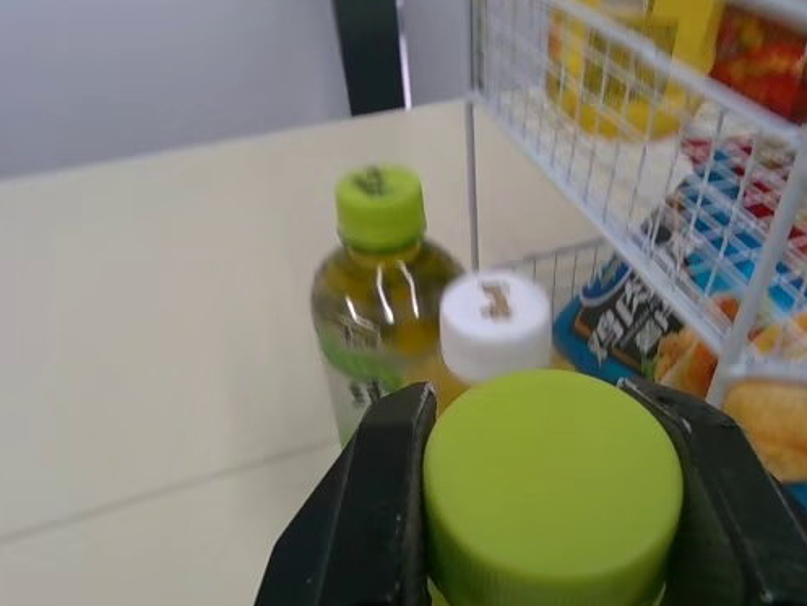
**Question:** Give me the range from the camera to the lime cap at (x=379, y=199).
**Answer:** 213 mm.

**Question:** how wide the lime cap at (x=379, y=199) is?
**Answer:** 29 mm.

